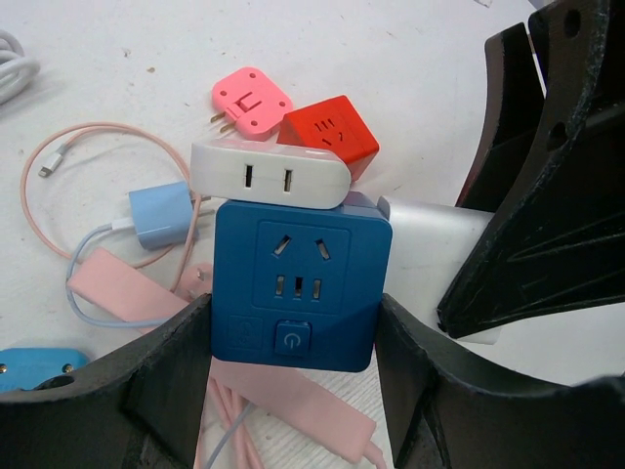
> Depth ordering question: the spot at pixel column 165, row 422 in front of the spot at pixel column 455, row 127 relative to the camera? Answer yes or no.
yes
> Which has the lower depth value, the spot at pixel column 276, row 453 or the spot at pixel column 405, row 131? Answer in a sentence.
It looks like the spot at pixel column 276, row 453 is nearer.
> What depth does the camera see the spot at pixel column 195, row 312 at? Tell me briefly.
Somewhere near 12.2 cm.
> What's the distance to the spot at pixel column 601, row 166 from the camera position? Tell me briefly.
Close to 12.3 cm.
> What distance separates the spot at pixel column 573, row 158 from the camera? Tell me briefly.
Roughly 12.2 cm.
> Between the spot at pixel column 601, row 166 and the spot at pixel column 455, row 127, how far is it? Tell me briefly.
Just about 32.0 cm.
